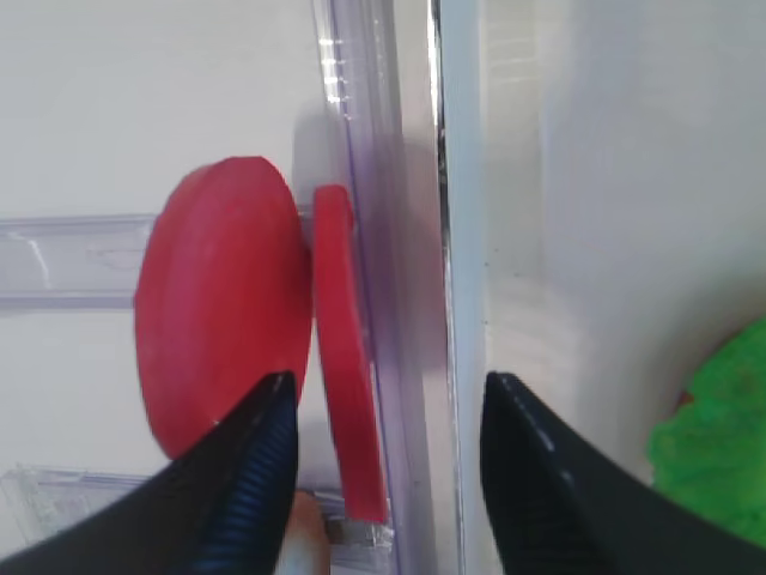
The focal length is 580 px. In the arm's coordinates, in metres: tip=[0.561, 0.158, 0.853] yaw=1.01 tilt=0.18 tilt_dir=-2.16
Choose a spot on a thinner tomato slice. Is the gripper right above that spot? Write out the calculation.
Thinner tomato slice: pixel (347, 394)
Spot straight below the gripper: (389, 396)
Error right in the picture: about -0.008 m
Error up in the picture: about 0.003 m
Picture right, in the arm's axes = (cos(yaw), sin(yaw)) = (cos(1.01), sin(1.01)) = (0.532, 0.847)
Picture up, in the arm's axes = (-sin(yaw), cos(yaw)) = (-0.847, 0.532)
Move = error right * picture right + error up * picture up = -0.008 * (0.532, 0.847) + 0.003 * (-0.847, 0.532) = (-0.007, -0.005) m
Goal = tip + move = (0.561, 0.158) + (-0.007, -0.005) = (0.554, 0.153) m
Length of the move = sqrt((-0.007)^2 + (-0.005)^2) = 0.009 m
Lined up (within 0.02 m)? 0.009 < 0.02, so yes
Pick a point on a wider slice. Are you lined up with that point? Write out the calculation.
Wider slice: pixel (223, 324)
Spot straight below the gripper: (389, 396)
Error right in the picture: about -0.037 m
Error up in the picture: about 0.011 m
Picture right, in the arm's axes = (cos(yaw), sin(yaw)) = (cos(1.01), sin(1.01)) = (0.532, 0.847)
Picture up, in the arm's axes = (-sin(yaw), cos(yaw)) = (-0.847, 0.532)
Move = error right * picture right + error up * picture up = -0.037 * (0.532, 0.847) + 0.011 * (-0.847, 0.532) = (-0.029, -0.025) m
Goal = tip + move = (0.561, 0.158) + (-0.029, -0.025) = (0.532, 0.133) m
Length of the move = sqrt((-0.029)^2 + (-0.025)^2) = 0.038 m
Lined up (within 0.02 m)? 0.038 >= 0.02, so no
